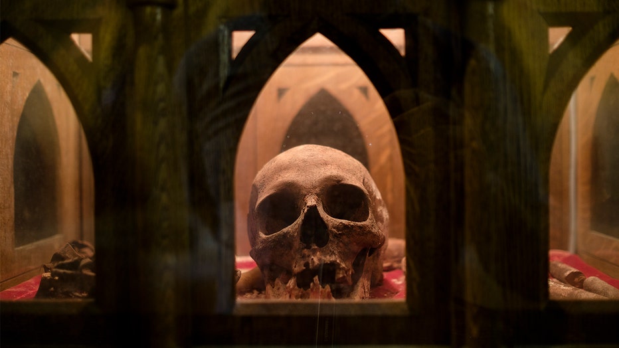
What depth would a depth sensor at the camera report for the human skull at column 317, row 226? 28.8 inches
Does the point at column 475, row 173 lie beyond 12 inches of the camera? Yes
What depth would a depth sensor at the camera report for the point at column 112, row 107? 22.3 inches
